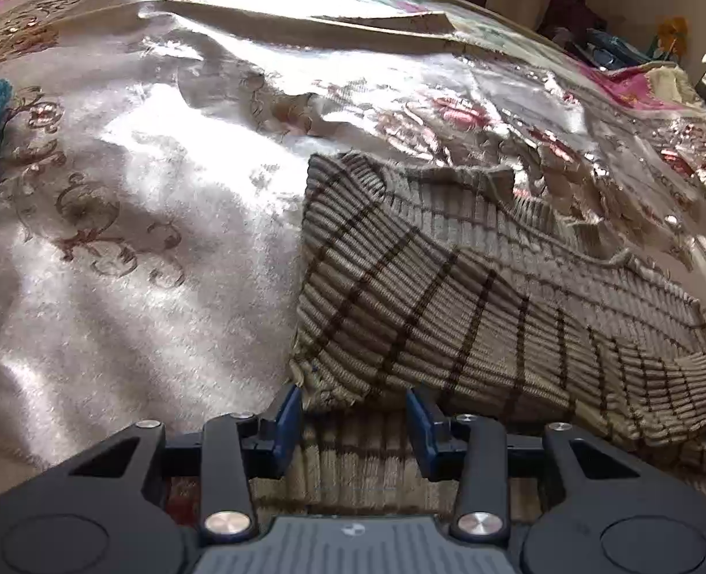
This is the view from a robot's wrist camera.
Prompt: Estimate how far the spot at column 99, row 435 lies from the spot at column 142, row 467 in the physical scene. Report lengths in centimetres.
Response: I'd say 8.6 cm.

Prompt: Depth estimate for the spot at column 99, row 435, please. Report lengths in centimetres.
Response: About 13.5 cm.

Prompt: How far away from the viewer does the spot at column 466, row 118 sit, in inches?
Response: Somewhere near 16.1 in.

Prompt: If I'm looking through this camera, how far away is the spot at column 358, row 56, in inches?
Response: The camera is 18.1 in from the spot at column 358, row 56.

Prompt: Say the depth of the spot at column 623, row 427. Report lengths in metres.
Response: It's about 0.183 m away.

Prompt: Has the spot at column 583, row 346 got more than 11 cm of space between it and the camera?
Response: yes

